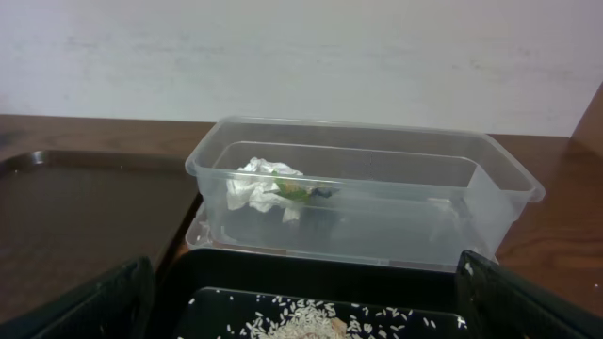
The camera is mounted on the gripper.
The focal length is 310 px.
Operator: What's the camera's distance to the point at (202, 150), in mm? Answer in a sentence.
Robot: From where the picture was taken, the point at (202, 150) is about 296 millimeters away.
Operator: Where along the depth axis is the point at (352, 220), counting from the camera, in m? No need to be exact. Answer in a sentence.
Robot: From the lens, the point at (352, 220) is about 0.29 meters away.
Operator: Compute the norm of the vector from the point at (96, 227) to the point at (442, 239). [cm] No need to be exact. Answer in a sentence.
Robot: The point at (96, 227) and the point at (442, 239) are 37 centimeters apart.
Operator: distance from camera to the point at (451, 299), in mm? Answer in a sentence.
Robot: The point at (451, 299) appears at a camera distance of 256 millimeters.
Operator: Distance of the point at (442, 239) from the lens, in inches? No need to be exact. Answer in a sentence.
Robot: In this image, the depth of the point at (442, 239) is roughly 11 inches.
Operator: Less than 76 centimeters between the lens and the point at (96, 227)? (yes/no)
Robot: yes
